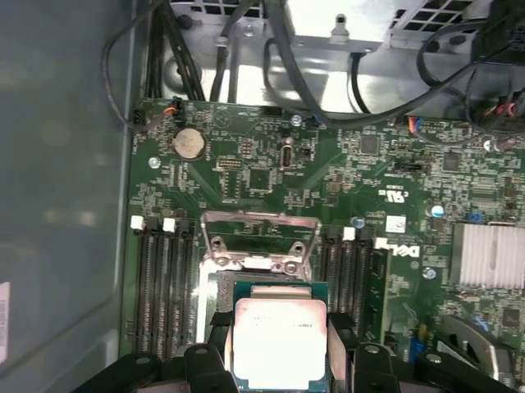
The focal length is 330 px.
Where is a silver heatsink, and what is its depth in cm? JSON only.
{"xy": [487, 251], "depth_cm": 21.5}
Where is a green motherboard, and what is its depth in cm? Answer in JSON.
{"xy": [372, 180], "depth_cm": 22.5}
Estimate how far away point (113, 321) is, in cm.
21.7
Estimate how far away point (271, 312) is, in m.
0.146
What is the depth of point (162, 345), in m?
0.224
